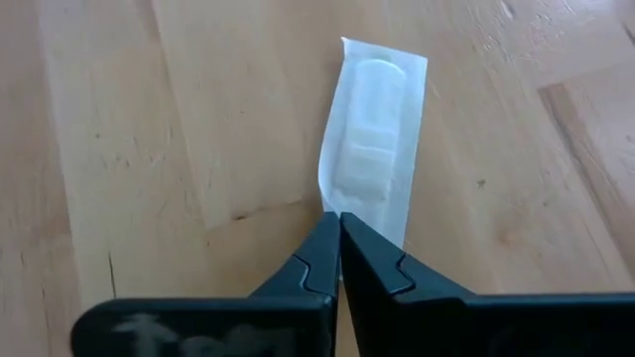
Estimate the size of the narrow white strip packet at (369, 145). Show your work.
Real span ≈ 5.3 cm
Edge pixels: (359, 217), (384, 46)
Span in the image = √((384 − 359)² + (217 − 46)²) = 173 px
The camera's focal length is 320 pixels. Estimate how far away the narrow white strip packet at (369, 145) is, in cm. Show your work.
Depth = focal length × real span / span in the image = 320 × 5.3 / 173 = 9.8 cm
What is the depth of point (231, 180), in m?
0.093
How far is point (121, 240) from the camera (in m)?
0.090
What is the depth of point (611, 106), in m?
0.097
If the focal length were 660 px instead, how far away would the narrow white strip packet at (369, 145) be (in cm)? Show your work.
Depth = focal length × real span / span in the image = 660 × 5.3 / 173 = 20.2 cm
